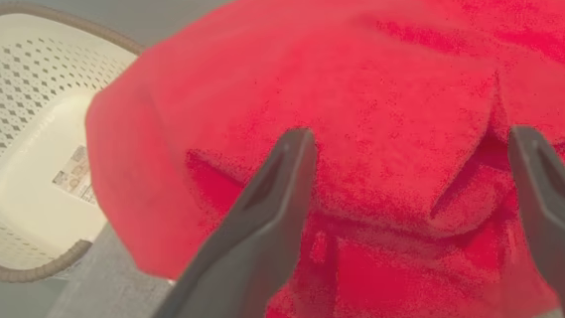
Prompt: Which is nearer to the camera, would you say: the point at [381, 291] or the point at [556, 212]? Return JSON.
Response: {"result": "point at [556, 212]"}

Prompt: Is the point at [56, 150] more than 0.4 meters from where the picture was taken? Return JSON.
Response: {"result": true}

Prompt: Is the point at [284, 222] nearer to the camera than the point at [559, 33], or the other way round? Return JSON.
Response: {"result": "point at [284, 222]"}

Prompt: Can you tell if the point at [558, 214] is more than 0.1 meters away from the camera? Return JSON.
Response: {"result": false}

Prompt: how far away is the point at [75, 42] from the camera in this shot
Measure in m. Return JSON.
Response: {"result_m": 0.602}

